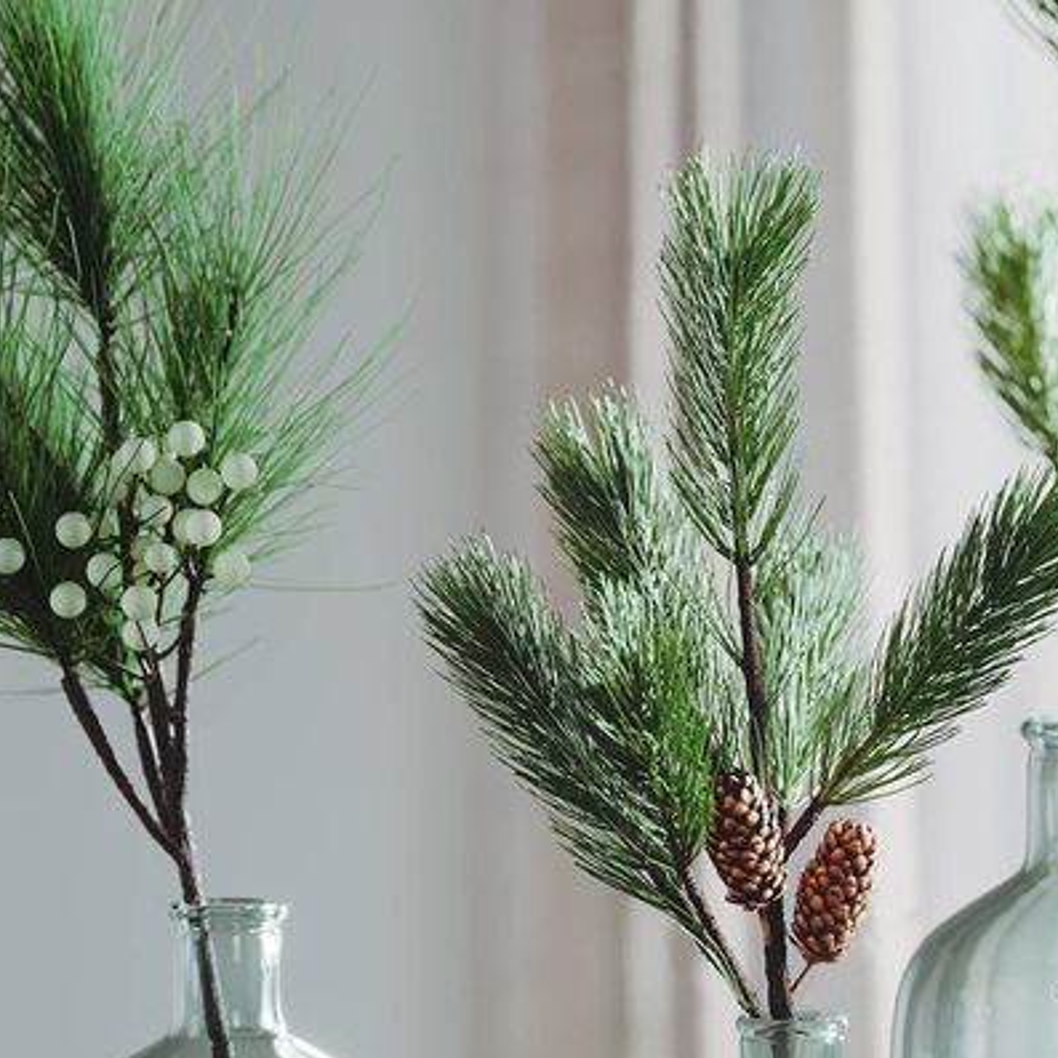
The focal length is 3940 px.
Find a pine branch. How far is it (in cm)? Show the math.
Position in the image: (590, 726)
Edge pixels: (462, 544), (744, 1003)
Apparent span = sqrt((744 - 462)^2 + (1003 - 544)^2) = 539 px
Actual span: about 17.5 cm
Distance from the camera = focal length * actual span / apparent span = 3940 * 17.5 / 539 = 127.9 cm
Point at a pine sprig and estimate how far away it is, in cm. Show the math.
Position in the image: (707, 640)
Edge pixels: (659, 904), (811, 177)
Apparent span = sqrt((811 - 659)^2 + (904 - 177)^2) = 743 px
Actual span: about 24.2 cm
Distance from the camera = focal length * actual span / apparent span = 3940 * 24.2 / 743 = 128.3 cm
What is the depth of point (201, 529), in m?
1.256
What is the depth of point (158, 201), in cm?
129.7
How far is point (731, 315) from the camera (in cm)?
128.3
